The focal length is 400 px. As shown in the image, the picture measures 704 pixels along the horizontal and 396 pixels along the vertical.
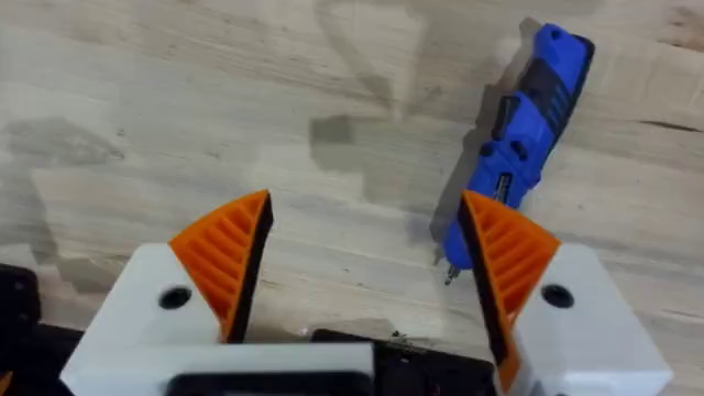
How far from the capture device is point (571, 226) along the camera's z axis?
372mm

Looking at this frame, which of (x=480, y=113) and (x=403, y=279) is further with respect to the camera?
(x=403, y=279)

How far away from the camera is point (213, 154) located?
359 mm

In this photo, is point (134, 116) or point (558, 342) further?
point (134, 116)

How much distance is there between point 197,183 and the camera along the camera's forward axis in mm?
369

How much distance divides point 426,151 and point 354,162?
0.063 m

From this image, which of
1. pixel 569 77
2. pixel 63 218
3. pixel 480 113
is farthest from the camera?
pixel 63 218

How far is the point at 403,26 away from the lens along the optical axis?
0.316 metres

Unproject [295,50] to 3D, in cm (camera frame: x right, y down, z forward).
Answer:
(-4.9, -11.5, 32.5)

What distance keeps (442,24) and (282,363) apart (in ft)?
0.939

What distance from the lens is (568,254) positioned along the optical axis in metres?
0.116

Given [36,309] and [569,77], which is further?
[36,309]

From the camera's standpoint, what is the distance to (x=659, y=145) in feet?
1.123

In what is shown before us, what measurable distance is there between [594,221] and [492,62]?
178mm

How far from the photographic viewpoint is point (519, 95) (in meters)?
0.304

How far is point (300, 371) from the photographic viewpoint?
10.5 centimetres

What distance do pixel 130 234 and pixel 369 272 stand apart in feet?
0.773

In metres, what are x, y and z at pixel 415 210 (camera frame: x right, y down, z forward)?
(0.054, 0.017, 0.372)

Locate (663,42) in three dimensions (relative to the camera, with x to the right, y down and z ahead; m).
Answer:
(0.239, -0.117, 0.313)

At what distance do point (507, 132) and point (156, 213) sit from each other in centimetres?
32.1

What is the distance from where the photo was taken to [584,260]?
11.3cm

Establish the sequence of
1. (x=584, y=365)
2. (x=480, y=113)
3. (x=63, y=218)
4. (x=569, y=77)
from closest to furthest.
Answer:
(x=584, y=365) < (x=569, y=77) < (x=480, y=113) < (x=63, y=218)

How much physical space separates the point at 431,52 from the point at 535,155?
0.115m
